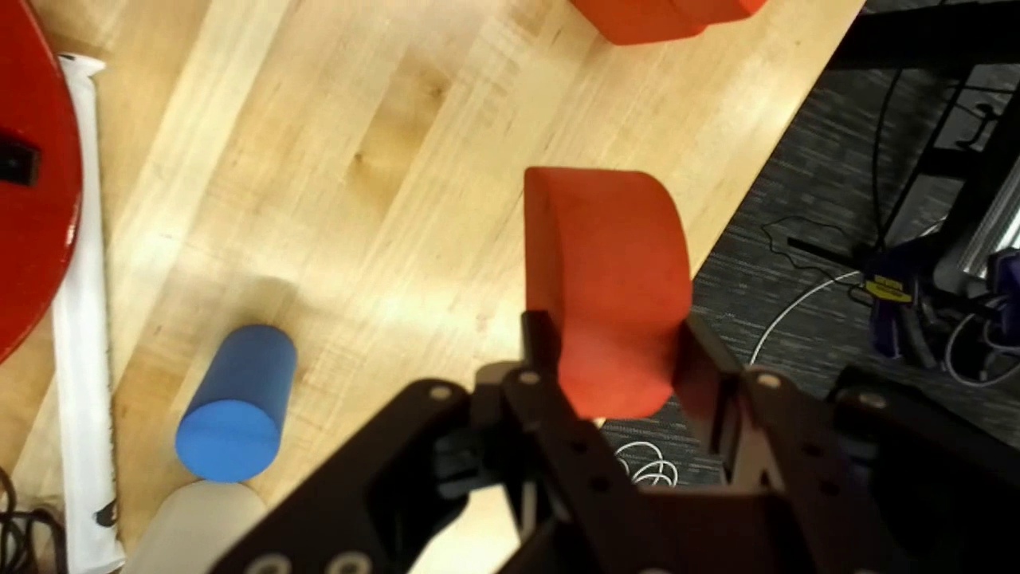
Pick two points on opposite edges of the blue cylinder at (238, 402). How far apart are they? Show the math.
Real span ~ 4.1 cm
Opposite edges: (200, 383), (282, 424)
Span in pixels = sqrt((282 - 200)**2 + (424 - 383)**2) = 92 px
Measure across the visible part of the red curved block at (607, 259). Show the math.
Real span ~ 7.6 cm
Opposite edges: (606, 171), (611, 417)
Span in pixels = sqrt((611 - 606)**2 + (417 - 171)**2) = 246 px
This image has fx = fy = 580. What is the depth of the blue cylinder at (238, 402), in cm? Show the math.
Distance from the camera = focal length * real span / span in pixels = 580 * 4.1 / 92 = 25.8 cm
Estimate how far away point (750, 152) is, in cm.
34.3
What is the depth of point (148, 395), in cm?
30.4
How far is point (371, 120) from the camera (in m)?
0.29
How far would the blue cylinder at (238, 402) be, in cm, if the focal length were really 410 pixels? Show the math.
Distance from the camera = focal length * real span / span in pixels = 410 * 4.1 / 92 = 18.3 cm
